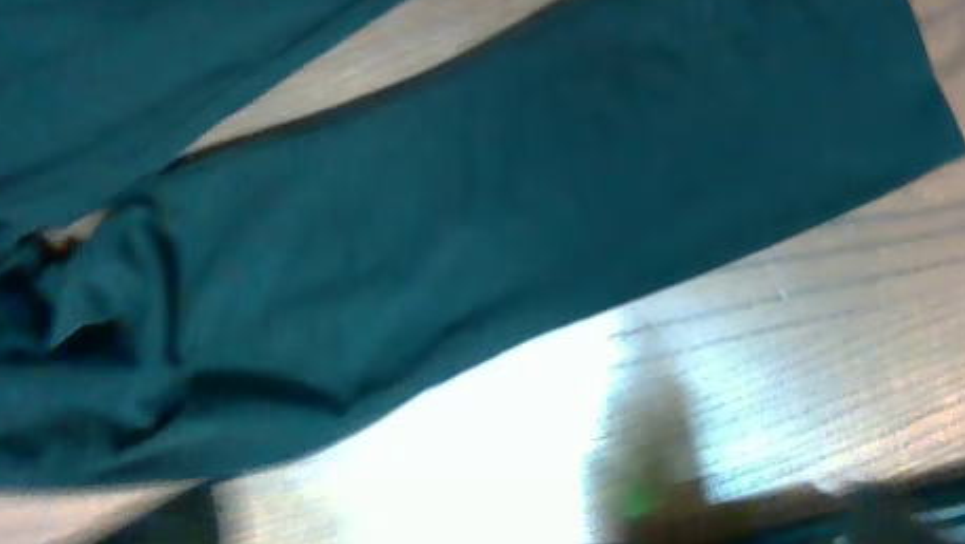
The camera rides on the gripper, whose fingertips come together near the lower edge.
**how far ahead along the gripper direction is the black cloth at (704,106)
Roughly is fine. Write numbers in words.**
two hundred thirty-eight millimetres

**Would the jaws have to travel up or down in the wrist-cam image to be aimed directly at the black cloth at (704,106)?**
up

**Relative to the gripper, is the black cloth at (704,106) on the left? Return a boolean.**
false

